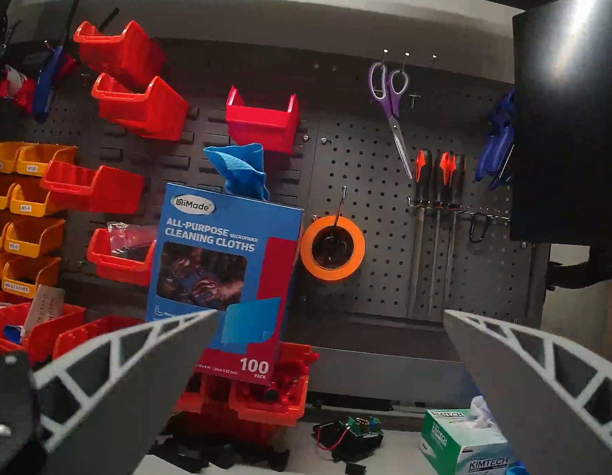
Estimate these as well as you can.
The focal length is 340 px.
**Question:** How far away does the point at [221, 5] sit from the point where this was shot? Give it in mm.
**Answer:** That's 768 mm.

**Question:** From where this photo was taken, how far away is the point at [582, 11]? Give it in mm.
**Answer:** The camera is 352 mm from the point at [582, 11].

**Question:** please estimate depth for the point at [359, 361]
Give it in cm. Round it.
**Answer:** Roughly 60 cm from the viewpoint.

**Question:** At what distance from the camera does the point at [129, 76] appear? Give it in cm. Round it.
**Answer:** About 58 cm.

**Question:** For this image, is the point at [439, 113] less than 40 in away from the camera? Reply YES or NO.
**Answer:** YES

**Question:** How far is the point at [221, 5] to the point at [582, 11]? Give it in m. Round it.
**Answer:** About 0.77 m apart.

